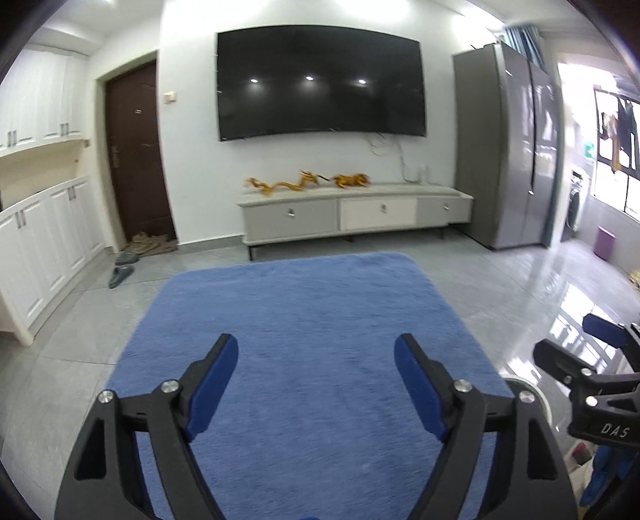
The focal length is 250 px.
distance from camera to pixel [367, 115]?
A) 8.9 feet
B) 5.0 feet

B

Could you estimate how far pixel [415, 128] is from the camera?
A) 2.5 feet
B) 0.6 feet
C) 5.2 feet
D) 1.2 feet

C

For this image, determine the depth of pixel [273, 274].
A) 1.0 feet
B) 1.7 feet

B

